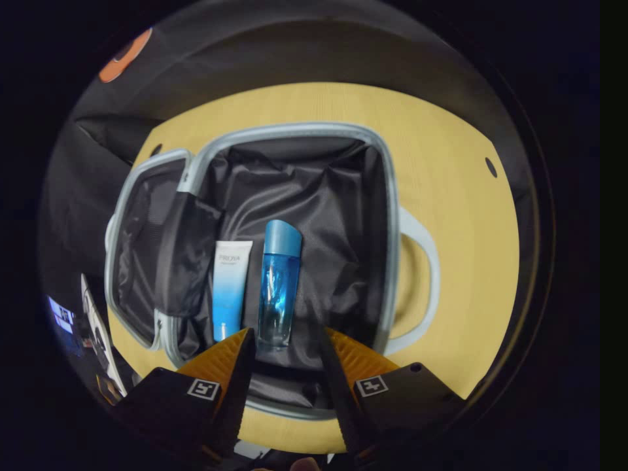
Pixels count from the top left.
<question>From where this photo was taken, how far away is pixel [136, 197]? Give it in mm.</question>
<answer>Approximately 284 mm.</answer>
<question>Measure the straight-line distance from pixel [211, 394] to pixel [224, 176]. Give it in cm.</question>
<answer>The distance is about 26.5 cm.</answer>
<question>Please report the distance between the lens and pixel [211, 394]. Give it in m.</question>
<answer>Close to 0.052 m.</answer>
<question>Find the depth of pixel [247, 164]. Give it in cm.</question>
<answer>Maybe 25.7 cm.</answer>
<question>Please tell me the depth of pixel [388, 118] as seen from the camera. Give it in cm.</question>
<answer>I'd say 28.2 cm.</answer>
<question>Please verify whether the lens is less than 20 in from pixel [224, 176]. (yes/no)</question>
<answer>Yes</answer>
